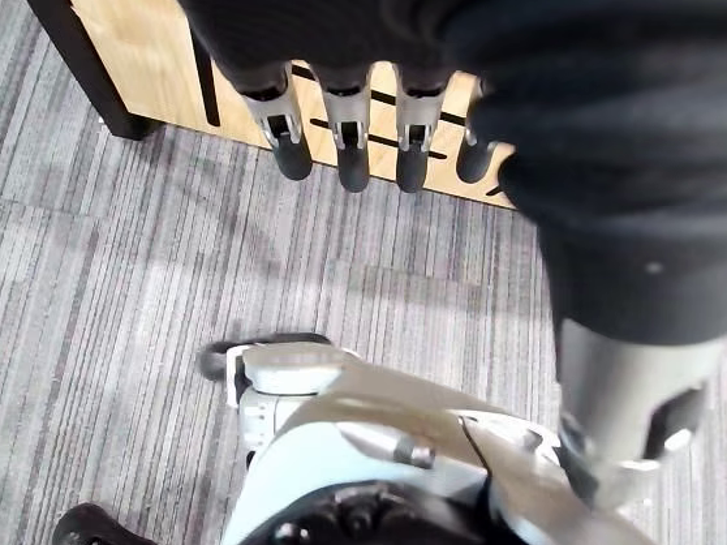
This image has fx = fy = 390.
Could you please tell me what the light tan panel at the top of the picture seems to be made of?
It seems to be made of wood.
Less than 3.2 centimetres between the lens and the spot at (599, 184)?
No.
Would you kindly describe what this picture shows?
Black and silver robotic fingers hang in front of a light tan panel with dark slots, above a grey floor, with white, silver and black mechanical parts in the lower part of the view.
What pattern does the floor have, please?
The floor has a pattern of thin stripes in shades of grey.
Can you tell how far the spot at (137, 22) is from the camera? No need to be exact.
About 37 centimetres.
